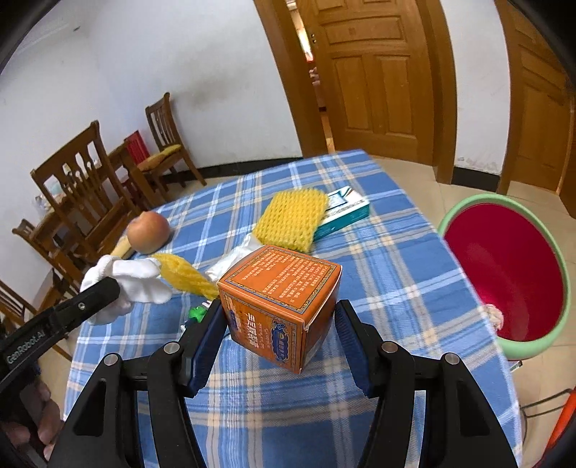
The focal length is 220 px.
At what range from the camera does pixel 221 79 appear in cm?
113.3

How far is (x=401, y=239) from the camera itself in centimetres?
21.8

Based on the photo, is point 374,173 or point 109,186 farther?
point 109,186

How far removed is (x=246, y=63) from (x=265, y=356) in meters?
1.484

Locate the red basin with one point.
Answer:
(504,266)

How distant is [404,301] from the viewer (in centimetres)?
17.2

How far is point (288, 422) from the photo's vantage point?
0.129m

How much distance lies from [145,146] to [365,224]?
7.702 ft

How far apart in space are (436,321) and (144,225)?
1.273 ft

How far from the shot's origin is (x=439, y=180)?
1072 mm

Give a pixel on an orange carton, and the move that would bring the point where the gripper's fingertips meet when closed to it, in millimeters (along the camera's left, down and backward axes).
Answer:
(281, 299), offset (2, -15, 41)

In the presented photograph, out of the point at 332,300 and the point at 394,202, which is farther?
the point at 394,202

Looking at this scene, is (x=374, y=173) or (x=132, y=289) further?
(x=374, y=173)

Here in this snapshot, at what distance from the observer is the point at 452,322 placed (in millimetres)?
141

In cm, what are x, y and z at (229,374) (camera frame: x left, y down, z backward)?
(4.7, 11.2, -16.8)

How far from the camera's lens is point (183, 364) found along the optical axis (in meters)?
0.067

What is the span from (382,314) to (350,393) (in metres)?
0.071

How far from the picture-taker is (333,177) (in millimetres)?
342

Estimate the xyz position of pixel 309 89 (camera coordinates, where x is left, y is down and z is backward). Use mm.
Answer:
(-169, -995, -1147)
